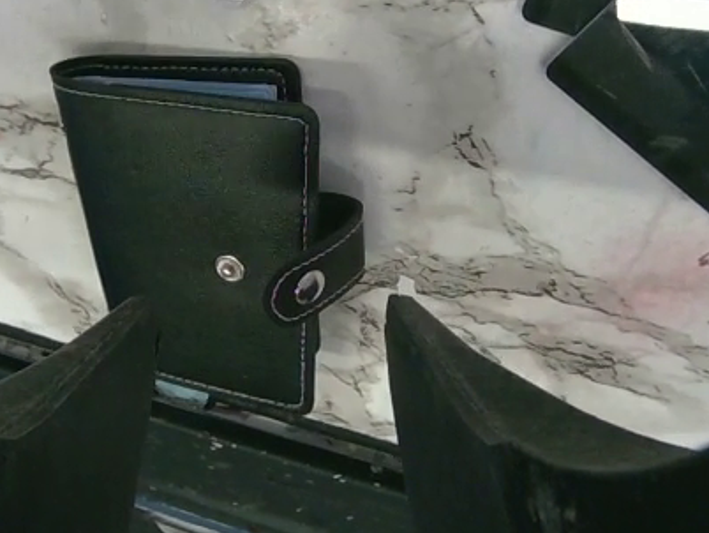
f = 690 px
estimated 3D distance, the spot at <466, 318> to the spot at <276, 112>:
91 mm
the spot at <466, 318> camera depth:
219 mm
the spot at <436, 505> / the spot at <394, 306> distance:
47 mm
distance from the spot at <321, 66> to the spot at <586, 52>:
65 mm
the spot at <544, 353> camera range:
221 mm
the spot at <436, 505>/the spot at <276, 112> closer to camera:
the spot at <436, 505>
depth at the spot at <394, 306>:
136 mm
